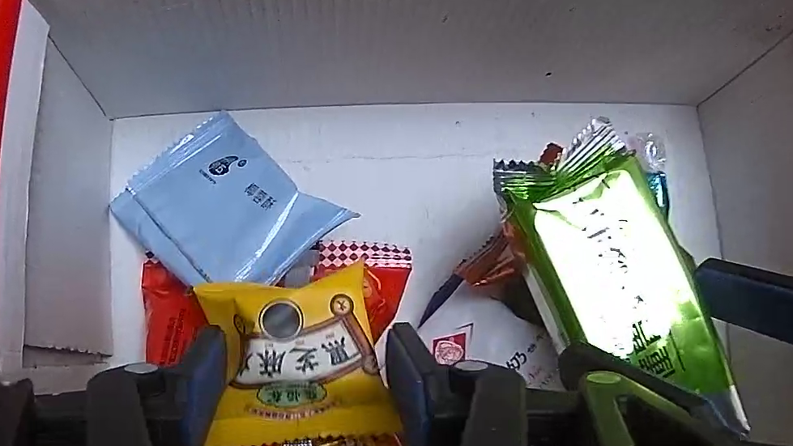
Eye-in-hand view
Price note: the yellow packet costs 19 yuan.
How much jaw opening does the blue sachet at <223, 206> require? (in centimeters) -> 5
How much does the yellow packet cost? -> The yellow packet costs 19 yuan.
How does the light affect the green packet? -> A strong glare washes out much of the front of the green packet.
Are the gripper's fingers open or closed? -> Open, with a gap between them
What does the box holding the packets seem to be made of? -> Cardboard
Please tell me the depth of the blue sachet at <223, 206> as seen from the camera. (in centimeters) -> 21
